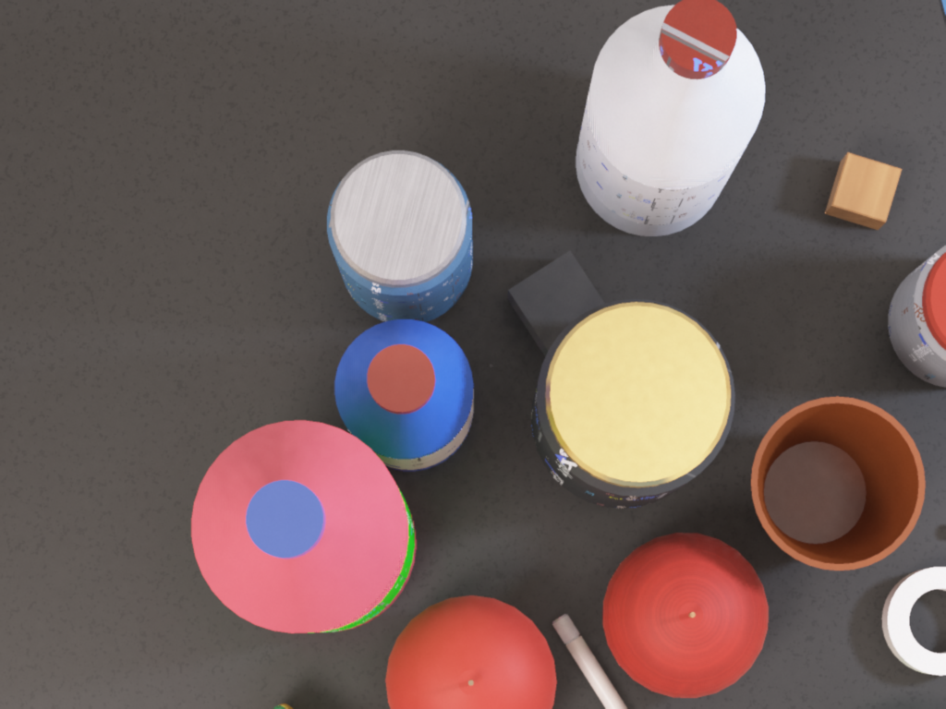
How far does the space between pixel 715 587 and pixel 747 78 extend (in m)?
0.256

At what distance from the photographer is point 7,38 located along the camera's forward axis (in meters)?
1.393

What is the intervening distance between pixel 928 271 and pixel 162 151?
1.275 ft

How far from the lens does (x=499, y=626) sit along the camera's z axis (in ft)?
4.260

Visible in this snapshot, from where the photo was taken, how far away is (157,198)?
1.385 m

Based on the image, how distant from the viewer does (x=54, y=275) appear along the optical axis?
1381 millimetres

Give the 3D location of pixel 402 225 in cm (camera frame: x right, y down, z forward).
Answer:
(-3.2, -5.8, 123.3)

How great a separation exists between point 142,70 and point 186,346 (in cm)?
14.2

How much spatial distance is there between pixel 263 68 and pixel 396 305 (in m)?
0.175

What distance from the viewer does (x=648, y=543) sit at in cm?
132.3

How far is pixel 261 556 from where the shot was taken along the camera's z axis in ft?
3.561

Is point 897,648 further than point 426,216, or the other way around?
point 897,648

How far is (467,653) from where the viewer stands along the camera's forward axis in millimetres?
1289

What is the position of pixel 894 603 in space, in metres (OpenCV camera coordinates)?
(0.206, 0.122, 1.346)

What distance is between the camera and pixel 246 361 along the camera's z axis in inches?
54.21

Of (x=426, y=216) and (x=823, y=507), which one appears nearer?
(x=426, y=216)

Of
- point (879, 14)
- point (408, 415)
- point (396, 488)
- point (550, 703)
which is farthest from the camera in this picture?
point (879, 14)
